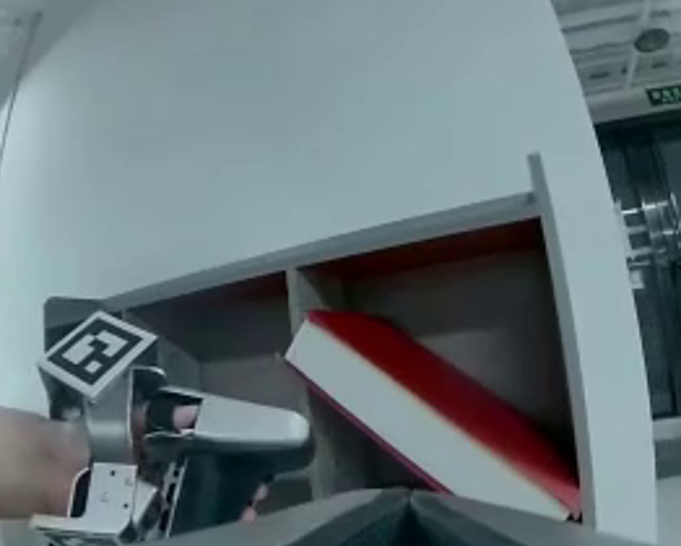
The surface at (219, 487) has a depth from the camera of 245 mm.
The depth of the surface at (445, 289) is 449 mm.
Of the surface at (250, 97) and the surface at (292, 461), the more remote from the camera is the surface at (250, 97).
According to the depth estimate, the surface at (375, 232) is 490 mm from the camera.
